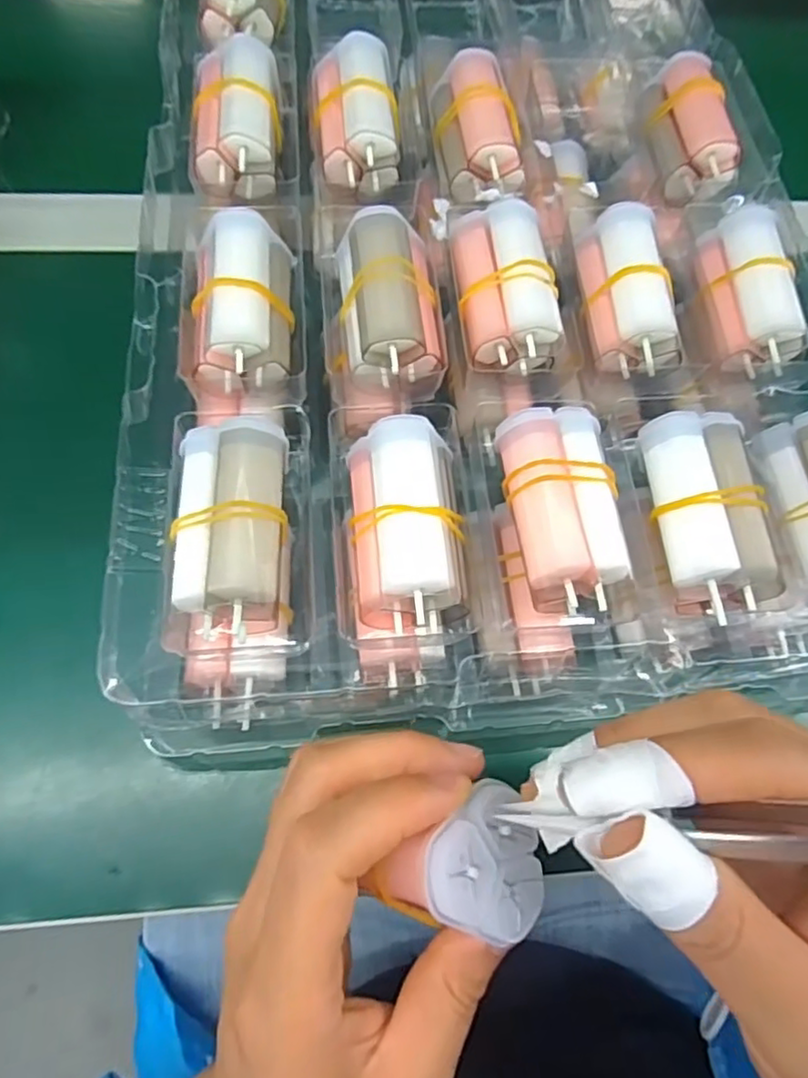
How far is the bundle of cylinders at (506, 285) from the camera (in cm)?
24.7
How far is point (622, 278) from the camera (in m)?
0.24
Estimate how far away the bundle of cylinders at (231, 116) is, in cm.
27.8
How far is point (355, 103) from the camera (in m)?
0.26
